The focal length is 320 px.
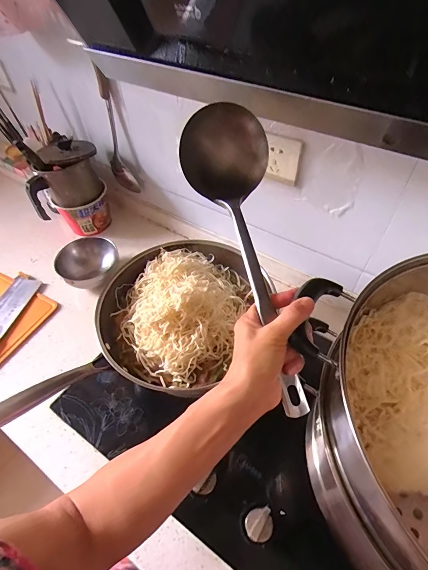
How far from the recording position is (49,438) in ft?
1.891

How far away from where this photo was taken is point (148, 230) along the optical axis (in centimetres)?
95.0

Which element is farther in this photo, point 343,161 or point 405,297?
point 343,161

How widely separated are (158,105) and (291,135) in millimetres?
350

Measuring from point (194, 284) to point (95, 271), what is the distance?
35.0 centimetres

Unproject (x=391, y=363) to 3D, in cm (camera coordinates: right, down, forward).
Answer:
(19.2, 8.4, 34.7)

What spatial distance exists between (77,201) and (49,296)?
0.847ft

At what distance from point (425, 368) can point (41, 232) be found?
87.0 cm

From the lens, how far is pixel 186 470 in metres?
0.295

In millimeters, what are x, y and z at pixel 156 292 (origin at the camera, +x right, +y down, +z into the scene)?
(-102, 14, 572)

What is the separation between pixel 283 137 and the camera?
55.7 cm

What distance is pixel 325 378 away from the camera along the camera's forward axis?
0.355m

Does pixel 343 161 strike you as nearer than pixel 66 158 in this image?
Yes

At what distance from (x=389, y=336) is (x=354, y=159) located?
0.981 feet

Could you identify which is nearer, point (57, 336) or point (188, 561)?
point (188, 561)

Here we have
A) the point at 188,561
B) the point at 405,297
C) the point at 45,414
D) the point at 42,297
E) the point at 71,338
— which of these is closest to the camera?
the point at 405,297

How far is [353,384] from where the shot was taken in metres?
0.351

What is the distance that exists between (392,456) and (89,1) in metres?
0.556

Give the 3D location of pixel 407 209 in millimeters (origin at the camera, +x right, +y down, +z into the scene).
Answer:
(312, -123, 520)

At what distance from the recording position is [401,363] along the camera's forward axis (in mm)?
344

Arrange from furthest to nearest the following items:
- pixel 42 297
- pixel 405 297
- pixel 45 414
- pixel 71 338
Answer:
pixel 42 297, pixel 71 338, pixel 45 414, pixel 405 297

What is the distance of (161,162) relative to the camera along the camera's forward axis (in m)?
0.852

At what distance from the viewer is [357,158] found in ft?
1.675
